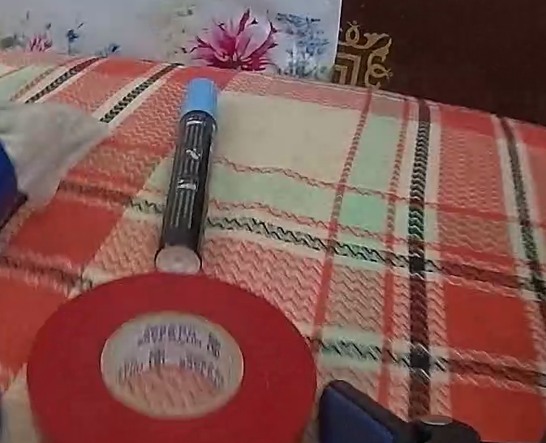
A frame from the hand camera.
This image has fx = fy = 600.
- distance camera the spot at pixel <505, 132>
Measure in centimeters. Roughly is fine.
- Somewhere near 31 centimeters.
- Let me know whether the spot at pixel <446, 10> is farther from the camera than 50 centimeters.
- no
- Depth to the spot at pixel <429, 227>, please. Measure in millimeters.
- Somewhere near 230 millimeters.
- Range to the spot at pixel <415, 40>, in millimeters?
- Roughly 347 millimeters.
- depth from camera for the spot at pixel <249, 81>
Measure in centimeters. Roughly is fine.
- That's 33 centimeters.
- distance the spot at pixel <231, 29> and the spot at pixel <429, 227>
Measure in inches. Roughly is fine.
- About 8 inches, straight-line.
